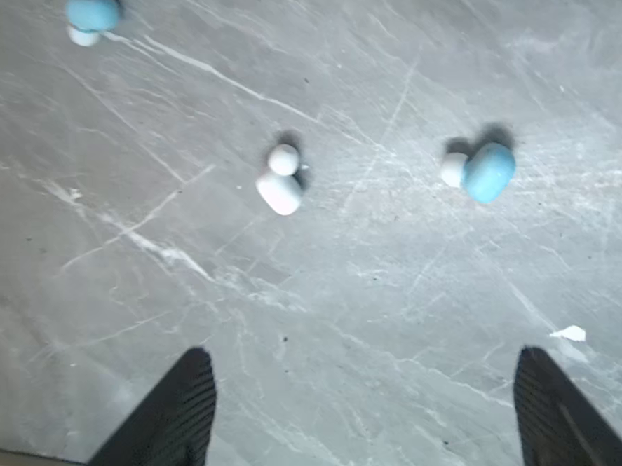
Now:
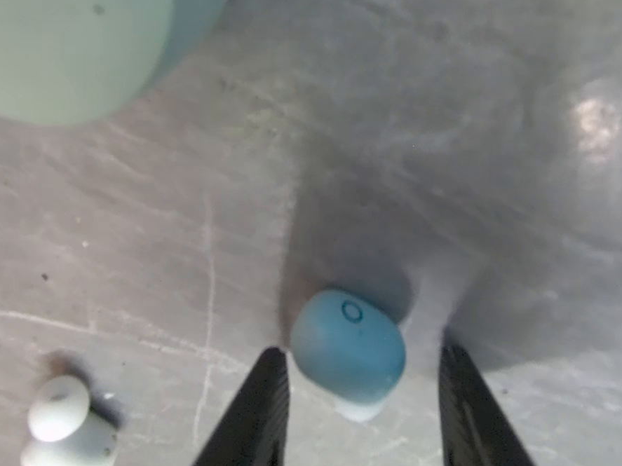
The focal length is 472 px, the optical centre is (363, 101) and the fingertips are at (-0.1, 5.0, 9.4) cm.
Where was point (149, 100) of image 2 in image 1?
out of view
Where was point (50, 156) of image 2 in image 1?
[345, 13]
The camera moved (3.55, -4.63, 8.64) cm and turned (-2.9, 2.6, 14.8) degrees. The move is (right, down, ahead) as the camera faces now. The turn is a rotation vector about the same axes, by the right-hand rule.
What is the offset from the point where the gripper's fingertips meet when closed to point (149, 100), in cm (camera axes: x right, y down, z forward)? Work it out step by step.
Match in image 1: out of view, so can't triangulate
Depth by eye: about 8.1 cm
Right of the camera = (x - centre x) * depth / focal length = (149 - 363) * 8.1 / 472 = -3.7 cm
Down from the camera = (y - centre y) * depth / focal length = (100 - 101) * 8.1 / 472 = 0.0 cm
From the fingertips = (right, down, depth) - fingertips = (-3.7, 0.0, 8.1) - (-0.1, 5.0, 9.4) = (-3.6, -5.0, -1.3) cm
Between the fingers? no
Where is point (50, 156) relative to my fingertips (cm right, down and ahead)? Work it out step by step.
Match in image 1: (345, 13)
Lens distortion: small
Corrected for the turn = (345, 13) rotated by (2.9, -2.6, -14.8) degrees = (298, -2)
Shift in x = 298 - 50 = 248 px
Pixels from centre = 298 - 363 = -65 px
Depth = (focal length * move right - pixels from centre * move ahead) / shift = (472 * 3.55 - (-65) * 8.64) / 248 = (1675.6 - (-561.6)) / 248 = 2237.2 / 248 = 9.0 cm
Right of the camera = (x - centre x) * depth / focal length = (50 - 363) * 9.0 / 472 = -6.0 cm
Down from the camera = (y - centre y) * depth / focal length = (156 - 101) * 9.0 / 472 = 1.0 cm
From the fingertips = (right, down, depth) - fingertips = (-6.0, 1.0, 9.0) - (-0.1, 5.0, 9.4) = (-5.9, -4.0, -0.4) cm
Between the fingers? no
